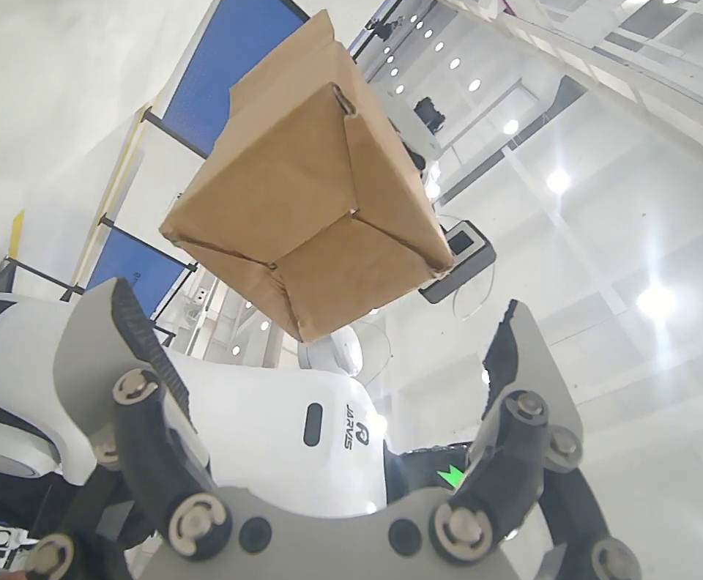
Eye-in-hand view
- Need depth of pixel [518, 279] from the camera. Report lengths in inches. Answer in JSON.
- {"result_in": 189}
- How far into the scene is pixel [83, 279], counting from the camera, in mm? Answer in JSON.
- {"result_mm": 4144}
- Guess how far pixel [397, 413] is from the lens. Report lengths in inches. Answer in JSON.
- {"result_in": 209}
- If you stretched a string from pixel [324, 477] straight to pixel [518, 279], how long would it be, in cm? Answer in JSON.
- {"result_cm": 491}
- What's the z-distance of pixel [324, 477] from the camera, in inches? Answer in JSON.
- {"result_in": 19}
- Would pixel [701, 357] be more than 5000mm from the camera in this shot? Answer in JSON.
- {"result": false}
